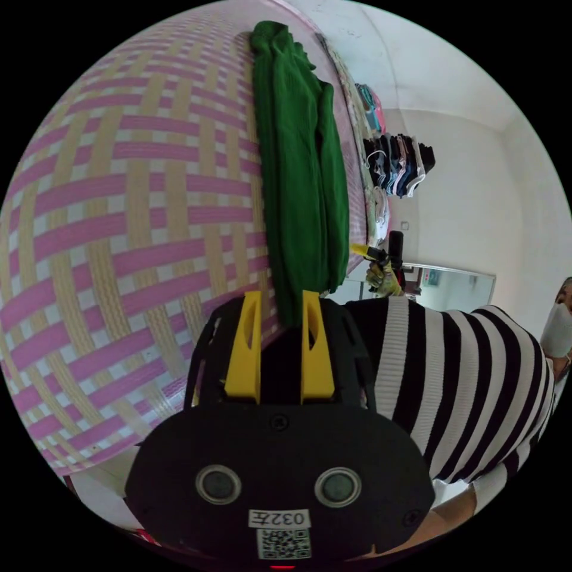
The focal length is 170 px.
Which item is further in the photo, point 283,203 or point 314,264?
point 314,264

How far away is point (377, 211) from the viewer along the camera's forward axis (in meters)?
0.693

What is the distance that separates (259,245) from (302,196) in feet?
0.261

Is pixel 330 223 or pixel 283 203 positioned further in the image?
pixel 330 223

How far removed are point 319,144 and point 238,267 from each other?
0.246 meters

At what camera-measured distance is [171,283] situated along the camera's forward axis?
0.281 feet

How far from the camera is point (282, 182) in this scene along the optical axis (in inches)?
5.27

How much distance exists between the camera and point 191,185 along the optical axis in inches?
3.30

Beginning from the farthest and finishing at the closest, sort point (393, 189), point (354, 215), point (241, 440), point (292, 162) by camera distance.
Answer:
point (393, 189) → point (354, 215) → point (292, 162) → point (241, 440)

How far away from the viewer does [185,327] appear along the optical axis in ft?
0.312

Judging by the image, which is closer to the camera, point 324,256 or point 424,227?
point 324,256

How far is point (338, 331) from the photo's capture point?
87 millimetres

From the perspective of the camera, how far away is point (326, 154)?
0.218 metres

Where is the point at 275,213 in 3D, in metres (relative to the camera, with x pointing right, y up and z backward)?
(-0.011, 0.072, -0.143)

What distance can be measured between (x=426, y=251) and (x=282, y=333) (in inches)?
79.95

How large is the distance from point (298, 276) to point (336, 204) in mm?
173

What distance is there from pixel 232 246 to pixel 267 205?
0.053 m

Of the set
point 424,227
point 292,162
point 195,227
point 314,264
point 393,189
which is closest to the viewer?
point 195,227

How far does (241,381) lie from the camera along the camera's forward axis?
0.213ft

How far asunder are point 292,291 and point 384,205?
818 millimetres

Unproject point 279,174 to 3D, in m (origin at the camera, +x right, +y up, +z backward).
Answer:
(-0.007, 0.108, -0.131)

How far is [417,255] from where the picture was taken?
1.505m

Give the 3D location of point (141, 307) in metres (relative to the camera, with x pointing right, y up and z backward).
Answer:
(-0.080, -0.008, -0.071)
